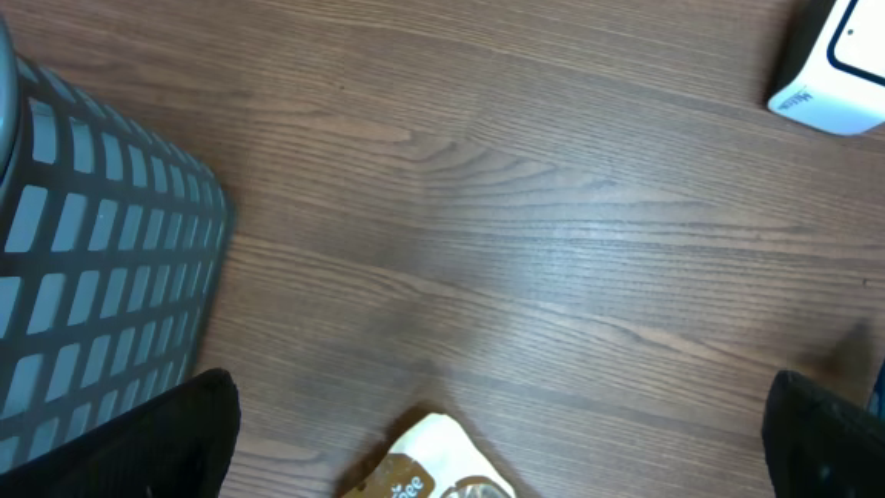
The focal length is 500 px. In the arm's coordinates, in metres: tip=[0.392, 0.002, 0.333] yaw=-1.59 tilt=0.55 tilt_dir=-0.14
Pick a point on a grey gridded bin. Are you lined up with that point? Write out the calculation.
Grey gridded bin: at (114, 205)
Spot straight below the gripper: (464, 295)
Error right in the image ≈ -0.172 m
Error up in the image ≈ 0.052 m
Image right, in the arm's axes = (cos(yaw), sin(yaw)) = (cos(-1.59), sin(-1.59)) = (-0.019, -1.000)
Image up, in the arm's axes = (-sin(yaw), cos(yaw)) = (1.000, -0.019)
Move = error right · image right + error up · image up = -0.172 · (-0.019, -1.000) + 0.052 · (1.000, -0.019) = (0.055, 0.171) m
New position = tip + move = (0.392, 0.002) + (0.055, 0.171) = (0.447, 0.173) m
Distance to move = √(0.055² + 0.171²) = 0.180 m
Lined up (within 0.02 m)? 0.180 ≥ 0.02, so no
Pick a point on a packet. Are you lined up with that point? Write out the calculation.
Packet: at (435, 466)
Spot straight below the gripper: (464, 295)
Error right in the image ≈ -0.021 m
Error up in the image ≈ -0.135 m
Image right, in the arm's axes = (cos(yaw), sin(yaw)) = (cos(-1.59), sin(-1.59)) = (-0.019, -1.000)
Image up, in the arm's axes = (-sin(yaw), cos(yaw)) = (1.000, -0.019)
Move = error right · image right + error up · image up = -0.021 · (-0.019, -1.000) + (-0.135) · (1.000, -0.019) = (-0.135, 0.024) m
New position = tip + move = (0.392, 0.002) + (-0.135, 0.024) = (0.257, 0.026) m
Distance to move = √((-0.135)² + 0.024²) = 0.137 m
Lined up (within 0.02 m)? 0.137 ≥ 0.02, so no
